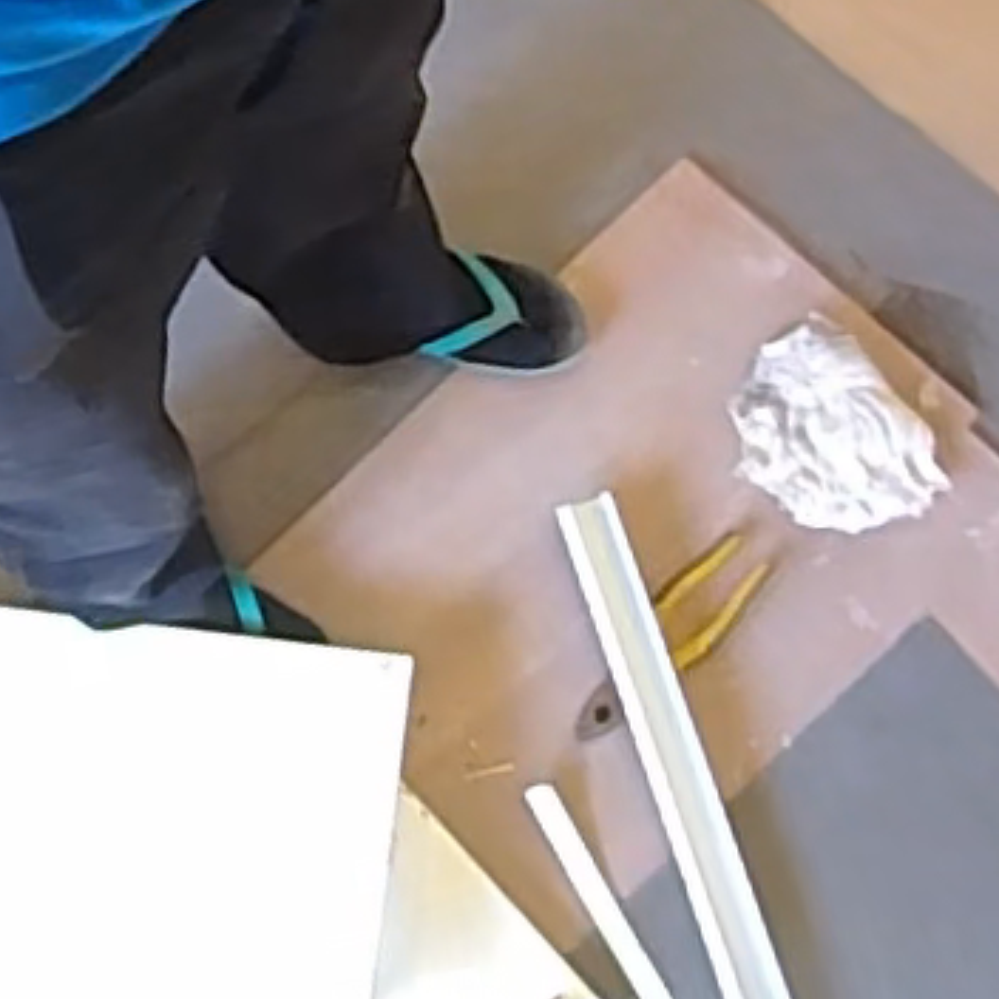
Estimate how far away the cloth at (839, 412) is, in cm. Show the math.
Edges: (764, 342), (918, 519)
True size ≈ 19.7 cm
Size in pixels = √((918 - 764)² + (519 - 342)²) = 235 px
Focal length ≈ 1580 px
Depth = focal length · true size / size in pixels = 1580 · 19.7 / 235 = 132.5 cm
